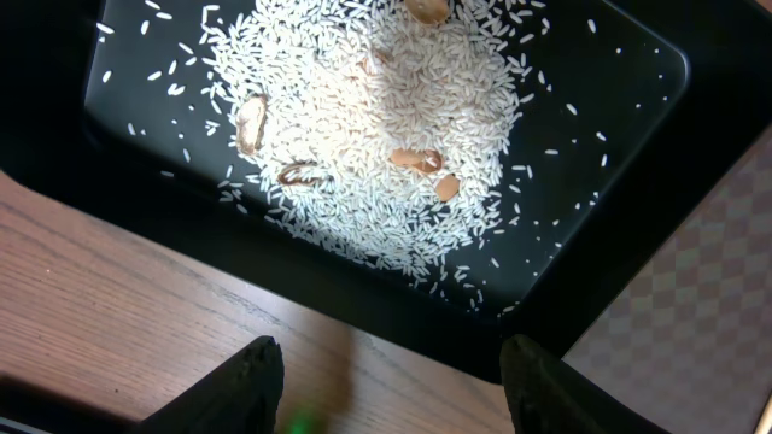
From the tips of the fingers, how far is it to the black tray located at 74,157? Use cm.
Looks like 18.0 centimetres.
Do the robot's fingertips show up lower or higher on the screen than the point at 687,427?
In the shot, the robot's fingertips appear higher than the point at 687,427.
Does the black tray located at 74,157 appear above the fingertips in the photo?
Yes.
